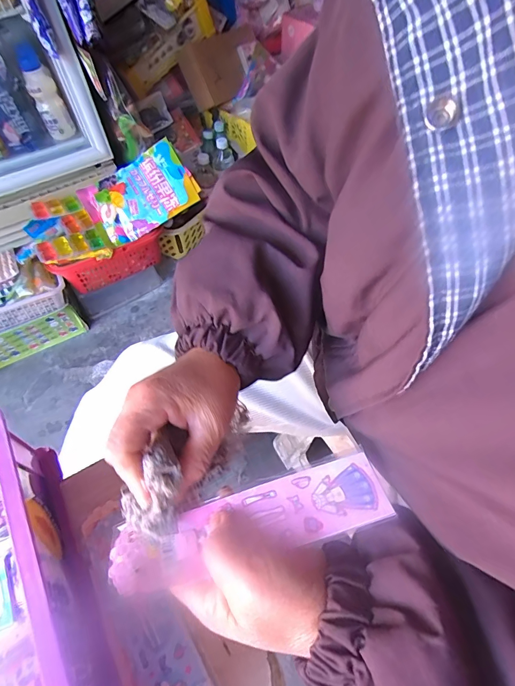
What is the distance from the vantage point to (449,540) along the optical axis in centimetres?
20.8

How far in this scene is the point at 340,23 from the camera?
0.20 metres

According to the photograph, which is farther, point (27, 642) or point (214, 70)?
point (214, 70)

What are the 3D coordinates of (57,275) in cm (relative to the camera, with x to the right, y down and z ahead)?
(-44.8, -15.1, 83.7)

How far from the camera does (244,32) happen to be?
1.10m

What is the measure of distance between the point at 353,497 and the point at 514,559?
0.09 meters

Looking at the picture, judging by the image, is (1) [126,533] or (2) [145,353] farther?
(2) [145,353]

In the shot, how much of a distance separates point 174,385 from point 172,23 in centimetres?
104.9

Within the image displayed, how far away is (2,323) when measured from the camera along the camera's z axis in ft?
2.66

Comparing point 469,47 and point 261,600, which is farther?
point 261,600

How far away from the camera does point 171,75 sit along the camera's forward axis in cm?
100.3

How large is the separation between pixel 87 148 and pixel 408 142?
90.7cm

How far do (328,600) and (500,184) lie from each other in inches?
8.18

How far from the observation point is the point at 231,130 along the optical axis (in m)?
1.08

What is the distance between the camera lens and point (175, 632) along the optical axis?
0.951 ft

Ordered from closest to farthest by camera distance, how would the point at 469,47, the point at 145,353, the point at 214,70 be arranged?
the point at 469,47, the point at 145,353, the point at 214,70

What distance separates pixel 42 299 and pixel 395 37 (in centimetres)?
86.7

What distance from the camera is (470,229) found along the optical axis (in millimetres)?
131

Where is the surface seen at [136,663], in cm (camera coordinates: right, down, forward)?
(-8.9, 23.6, 27.6)

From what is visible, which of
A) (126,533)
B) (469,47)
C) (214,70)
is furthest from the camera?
(214,70)

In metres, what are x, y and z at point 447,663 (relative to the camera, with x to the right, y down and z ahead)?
(0.083, 0.141, 0.164)

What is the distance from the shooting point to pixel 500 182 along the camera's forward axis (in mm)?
122

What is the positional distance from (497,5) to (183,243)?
3.222 ft
